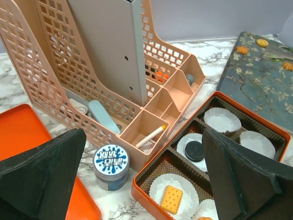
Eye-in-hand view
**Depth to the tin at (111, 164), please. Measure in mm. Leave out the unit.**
367

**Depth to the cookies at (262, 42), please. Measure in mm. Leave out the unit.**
819

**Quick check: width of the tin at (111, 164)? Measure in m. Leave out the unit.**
0.060

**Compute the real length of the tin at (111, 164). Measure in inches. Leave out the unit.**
3.4

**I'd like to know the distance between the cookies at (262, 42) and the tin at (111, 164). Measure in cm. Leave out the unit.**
76.0

